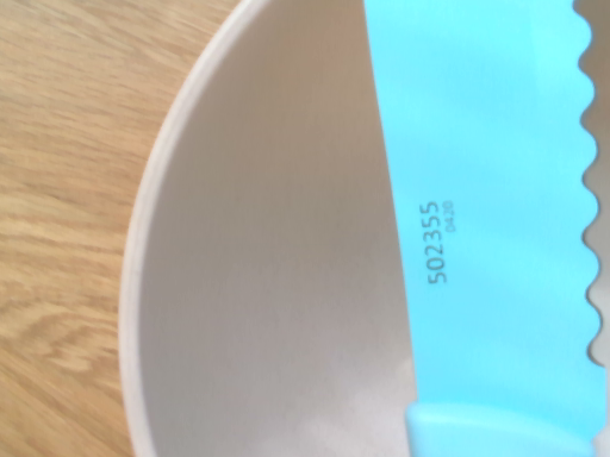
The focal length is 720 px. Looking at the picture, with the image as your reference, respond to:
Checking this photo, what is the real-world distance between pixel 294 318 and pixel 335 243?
0.024 meters

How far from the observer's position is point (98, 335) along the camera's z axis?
0.738 feet

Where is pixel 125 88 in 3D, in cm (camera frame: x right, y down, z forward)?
(-5.4, -4.2, 21.6)

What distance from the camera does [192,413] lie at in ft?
0.607

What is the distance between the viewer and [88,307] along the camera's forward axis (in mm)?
224

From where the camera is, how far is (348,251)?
0.671ft

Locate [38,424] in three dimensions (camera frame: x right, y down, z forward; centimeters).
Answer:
(-8.3, 6.1, 22.9)

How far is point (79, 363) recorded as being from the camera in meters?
0.226

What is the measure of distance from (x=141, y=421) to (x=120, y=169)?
7.9 centimetres

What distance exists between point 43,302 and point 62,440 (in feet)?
0.144

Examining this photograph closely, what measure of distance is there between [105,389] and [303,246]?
8.1 cm

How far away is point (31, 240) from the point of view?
0.732 feet

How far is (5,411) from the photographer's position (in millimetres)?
230

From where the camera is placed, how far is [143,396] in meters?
0.177
